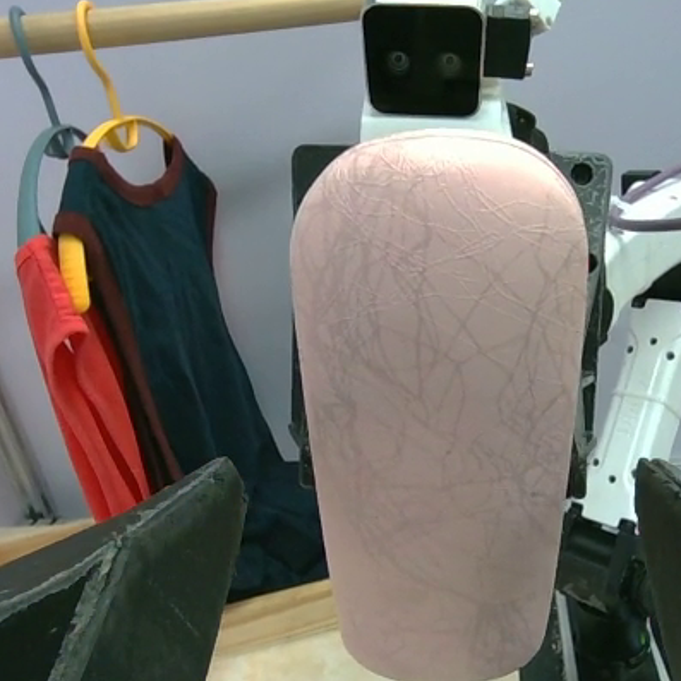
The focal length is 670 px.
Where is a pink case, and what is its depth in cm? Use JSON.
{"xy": [443, 251], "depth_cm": 12.3}
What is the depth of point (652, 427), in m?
0.542
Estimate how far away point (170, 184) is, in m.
0.653
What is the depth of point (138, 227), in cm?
54.4
